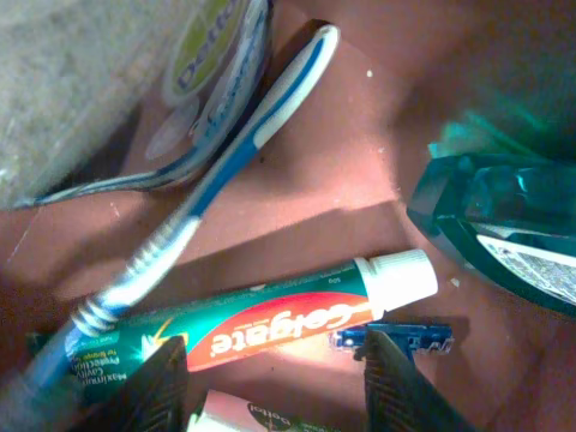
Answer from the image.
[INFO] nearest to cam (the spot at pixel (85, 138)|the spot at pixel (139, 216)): The spot at pixel (85, 138).
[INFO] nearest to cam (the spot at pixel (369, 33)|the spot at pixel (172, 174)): The spot at pixel (172, 174).
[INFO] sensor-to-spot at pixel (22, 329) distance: 141 mm.
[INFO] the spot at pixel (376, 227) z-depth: 148 mm.
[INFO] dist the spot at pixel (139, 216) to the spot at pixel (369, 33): 105 mm.
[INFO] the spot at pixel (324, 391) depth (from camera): 151 mm.
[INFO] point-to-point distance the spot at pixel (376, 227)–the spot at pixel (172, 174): 81 mm.
